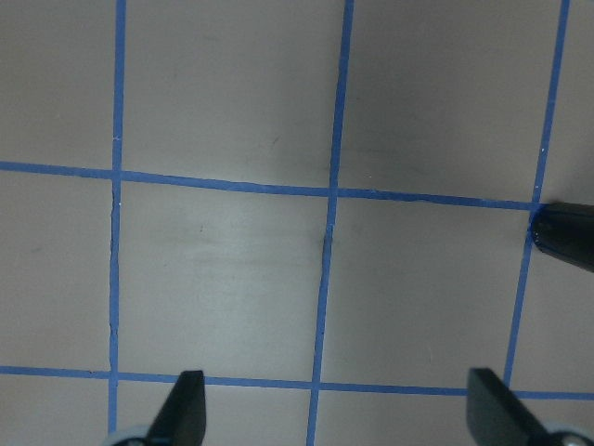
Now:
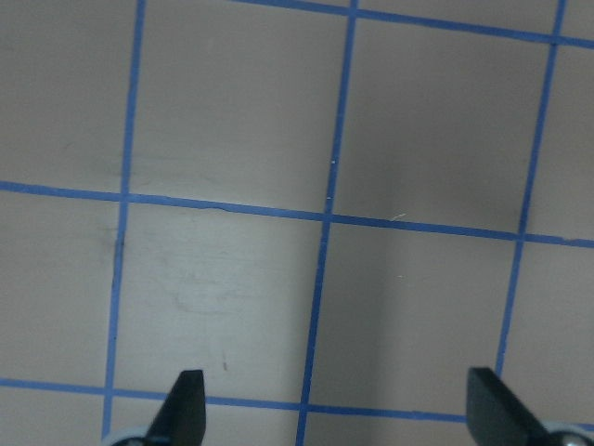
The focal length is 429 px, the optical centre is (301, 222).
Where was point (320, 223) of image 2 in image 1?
[527, 212]
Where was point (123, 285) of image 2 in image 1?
[331, 281]
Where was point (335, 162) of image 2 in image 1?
[544, 149]
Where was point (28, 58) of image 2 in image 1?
[236, 51]
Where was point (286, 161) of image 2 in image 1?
[495, 150]
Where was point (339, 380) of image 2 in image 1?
[539, 367]
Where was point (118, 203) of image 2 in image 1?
[326, 199]
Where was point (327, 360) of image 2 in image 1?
[528, 347]
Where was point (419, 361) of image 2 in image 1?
out of view
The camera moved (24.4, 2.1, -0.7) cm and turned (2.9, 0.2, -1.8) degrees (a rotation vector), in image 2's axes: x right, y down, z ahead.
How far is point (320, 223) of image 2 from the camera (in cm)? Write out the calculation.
Same point in image 1: (527, 212)
Lens distortion: small
Corrected for the turn = (527, 212) rotated by (-2.9, -0.2, 1.8) degrees = (525, 241)
Disparity in x = 525 - 320 = 205 px
Pixels from centre = 525 - 301 = 224 px
Depth = (focal length * move right - pixels from centre * move ahead) / disparity = (429 * 24.4 - 224 * (-0.7)) / 205 = (10467.6 - (-156.8)) / 205 = 10624.4 / 205 = 51.8 cm
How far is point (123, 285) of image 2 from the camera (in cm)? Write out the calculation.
Same point in image 1: (331, 281)
Lens distortion: small
Corrected for the turn = (331, 281) rotated by (-2.9, -0.2, 1.8) degrees = (328, 304)
Disparity in x = 328 - 123 = 205 px
Pixels from centre = 328 - 301 = 27 px
Depth = (focal length * move right - pixels from centre * move ahead) / disparity = (429 * 24.4 - 27 * (-0.7)) / 205 = (10467.6 - (-18.9)) / 205 = 10486.5 / 205 = 51.2 cm
